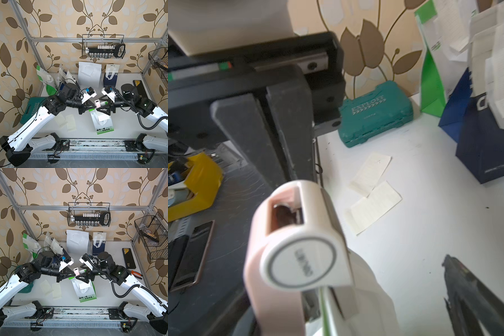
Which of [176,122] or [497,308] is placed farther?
[176,122]

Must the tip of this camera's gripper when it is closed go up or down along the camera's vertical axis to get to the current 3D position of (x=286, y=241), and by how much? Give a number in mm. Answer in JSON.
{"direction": "up", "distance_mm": 29}

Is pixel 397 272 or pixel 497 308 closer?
pixel 497 308

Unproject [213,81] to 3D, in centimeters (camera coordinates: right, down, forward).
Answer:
(-6.1, -4.1, 10.2)

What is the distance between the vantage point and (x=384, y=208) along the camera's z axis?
44.6cm

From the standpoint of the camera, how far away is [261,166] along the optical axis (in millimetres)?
111

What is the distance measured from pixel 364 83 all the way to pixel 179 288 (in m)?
0.77

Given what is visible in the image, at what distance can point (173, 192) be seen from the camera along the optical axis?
65.4cm

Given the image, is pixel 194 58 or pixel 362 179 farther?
pixel 362 179

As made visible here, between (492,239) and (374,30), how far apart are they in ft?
1.94

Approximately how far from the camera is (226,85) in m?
0.10

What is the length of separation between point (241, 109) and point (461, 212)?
1.404ft

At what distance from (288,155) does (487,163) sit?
1.369 ft

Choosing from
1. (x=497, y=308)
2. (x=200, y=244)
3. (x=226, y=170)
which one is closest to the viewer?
(x=497, y=308)

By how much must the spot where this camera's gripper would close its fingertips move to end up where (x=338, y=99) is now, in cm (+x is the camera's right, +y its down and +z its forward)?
(-0.8, -9.7, 4.5)

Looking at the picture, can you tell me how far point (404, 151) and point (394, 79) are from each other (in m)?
0.30

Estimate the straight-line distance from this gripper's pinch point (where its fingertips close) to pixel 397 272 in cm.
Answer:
32.0

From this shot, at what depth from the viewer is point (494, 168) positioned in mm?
359

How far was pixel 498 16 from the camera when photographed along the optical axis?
0.25m

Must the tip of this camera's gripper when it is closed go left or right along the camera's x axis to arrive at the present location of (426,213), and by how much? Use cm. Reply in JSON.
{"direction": "right", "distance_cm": 19.1}

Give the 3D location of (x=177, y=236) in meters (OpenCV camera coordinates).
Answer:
(-0.505, 0.206, 0.669)

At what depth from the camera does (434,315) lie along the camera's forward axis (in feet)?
1.00

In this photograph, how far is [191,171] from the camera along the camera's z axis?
2.120 ft

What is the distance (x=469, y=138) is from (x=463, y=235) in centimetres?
18.4

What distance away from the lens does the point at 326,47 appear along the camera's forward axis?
0.12 metres

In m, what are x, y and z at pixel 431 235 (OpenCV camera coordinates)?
(0.198, 0.128, 0.371)

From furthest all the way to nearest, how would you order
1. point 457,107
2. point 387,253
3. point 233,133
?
1. point 457,107
2. point 387,253
3. point 233,133
